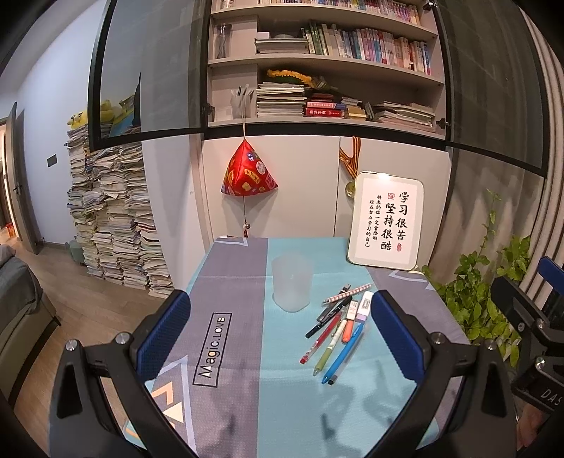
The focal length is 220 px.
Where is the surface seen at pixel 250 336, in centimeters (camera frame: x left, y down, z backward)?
(5.7, 18.5, -34.2)

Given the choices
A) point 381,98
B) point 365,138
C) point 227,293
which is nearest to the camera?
point 227,293

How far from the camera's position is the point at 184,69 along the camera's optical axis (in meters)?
0.554

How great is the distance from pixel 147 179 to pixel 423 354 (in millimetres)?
951

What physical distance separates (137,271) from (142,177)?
0.604 meters

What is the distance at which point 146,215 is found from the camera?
3.005ft

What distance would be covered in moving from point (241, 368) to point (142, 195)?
36.07 inches

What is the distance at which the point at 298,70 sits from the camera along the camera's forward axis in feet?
2.516

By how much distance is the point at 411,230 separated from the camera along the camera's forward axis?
48.9 centimetres

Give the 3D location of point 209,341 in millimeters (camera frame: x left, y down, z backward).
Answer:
(128, 194, -324)

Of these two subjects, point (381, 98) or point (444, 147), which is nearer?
point (444, 147)

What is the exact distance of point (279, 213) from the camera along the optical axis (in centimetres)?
85.8

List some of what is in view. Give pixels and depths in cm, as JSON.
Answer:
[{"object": "striped pencil", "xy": [347, 293], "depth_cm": 42.1}, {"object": "framed calligraphy sign", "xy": [386, 220], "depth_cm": 51.0}, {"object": "frosted plastic cup", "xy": [292, 284], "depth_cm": 36.7}, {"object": "white eraser", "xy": [365, 305], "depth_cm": 38.2}, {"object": "red hanging ornament", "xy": [249, 174], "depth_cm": 66.2}]

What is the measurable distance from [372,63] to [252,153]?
23.82 inches

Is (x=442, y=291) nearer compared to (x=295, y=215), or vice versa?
(x=442, y=291)

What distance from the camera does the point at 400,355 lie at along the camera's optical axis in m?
0.071

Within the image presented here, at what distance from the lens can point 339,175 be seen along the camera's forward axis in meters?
0.780

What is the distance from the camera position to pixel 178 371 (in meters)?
0.259
